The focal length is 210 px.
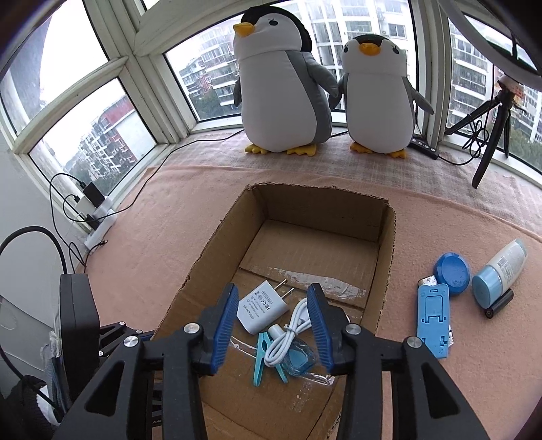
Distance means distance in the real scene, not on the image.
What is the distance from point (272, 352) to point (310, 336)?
4.4 cm

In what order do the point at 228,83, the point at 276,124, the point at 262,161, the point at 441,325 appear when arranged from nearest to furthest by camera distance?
the point at 441,325 < the point at 276,124 < the point at 262,161 < the point at 228,83

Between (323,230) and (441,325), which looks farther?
(323,230)

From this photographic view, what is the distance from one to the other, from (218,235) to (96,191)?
45.3 cm

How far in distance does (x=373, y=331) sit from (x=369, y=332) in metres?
0.066

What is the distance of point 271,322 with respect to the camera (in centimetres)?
19.1

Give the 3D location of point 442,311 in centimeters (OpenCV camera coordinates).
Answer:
(16.6, 7.4, 14.4)

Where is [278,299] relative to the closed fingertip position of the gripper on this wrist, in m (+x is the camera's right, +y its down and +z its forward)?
(0.005, 0.024, 0.063)

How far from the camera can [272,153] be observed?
391 millimetres

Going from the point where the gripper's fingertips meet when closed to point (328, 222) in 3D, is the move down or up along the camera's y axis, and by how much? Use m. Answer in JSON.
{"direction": "up", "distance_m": 0.051}

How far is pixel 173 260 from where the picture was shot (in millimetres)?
296

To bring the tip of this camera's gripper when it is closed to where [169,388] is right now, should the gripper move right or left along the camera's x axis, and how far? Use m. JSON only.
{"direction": "left", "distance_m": 0.032}

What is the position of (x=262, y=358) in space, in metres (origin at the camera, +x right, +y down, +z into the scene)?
(-0.009, 0.113, 0.168)

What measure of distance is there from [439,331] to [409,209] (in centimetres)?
16.5

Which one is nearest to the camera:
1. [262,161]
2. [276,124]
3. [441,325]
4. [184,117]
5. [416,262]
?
[441,325]

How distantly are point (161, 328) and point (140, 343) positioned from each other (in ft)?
0.405

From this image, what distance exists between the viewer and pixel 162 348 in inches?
2.67

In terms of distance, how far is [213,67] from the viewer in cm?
40.9

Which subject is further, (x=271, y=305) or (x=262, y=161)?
(x=262, y=161)

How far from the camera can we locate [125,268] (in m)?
0.320

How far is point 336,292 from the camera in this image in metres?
0.199

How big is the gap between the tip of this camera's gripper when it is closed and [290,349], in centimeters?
7.8

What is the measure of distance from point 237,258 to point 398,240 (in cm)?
19.6

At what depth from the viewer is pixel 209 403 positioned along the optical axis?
16.0 cm

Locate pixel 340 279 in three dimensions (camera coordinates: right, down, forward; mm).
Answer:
(71, 46, 207)

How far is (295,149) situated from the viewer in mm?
368

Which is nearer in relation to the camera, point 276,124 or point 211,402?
point 211,402
